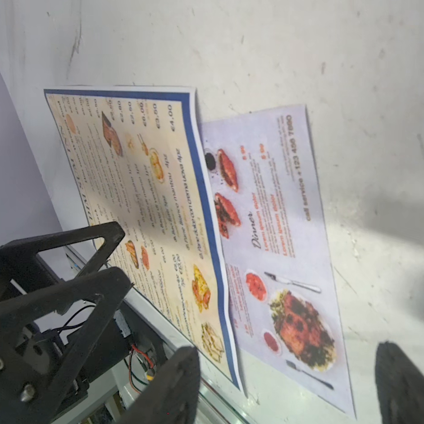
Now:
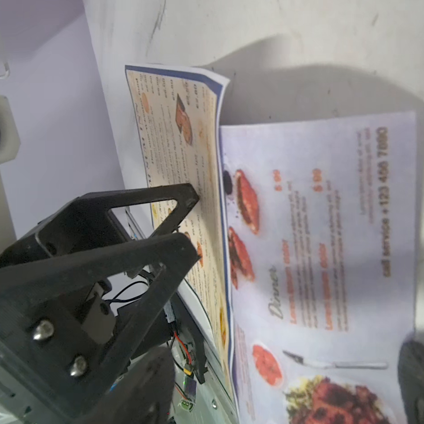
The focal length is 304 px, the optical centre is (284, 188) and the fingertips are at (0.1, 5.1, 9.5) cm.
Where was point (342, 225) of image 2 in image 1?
[279, 182]
